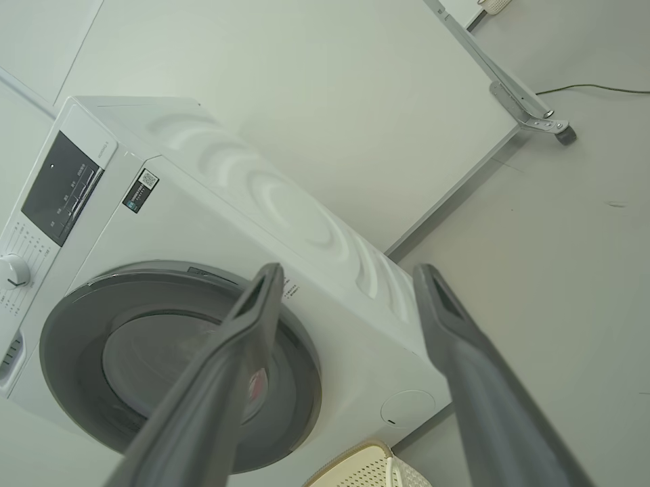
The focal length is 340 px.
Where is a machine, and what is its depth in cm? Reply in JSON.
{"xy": [156, 212], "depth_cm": 47.2}
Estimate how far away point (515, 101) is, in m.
1.014
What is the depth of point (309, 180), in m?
1.084
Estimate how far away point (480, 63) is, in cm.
95.9
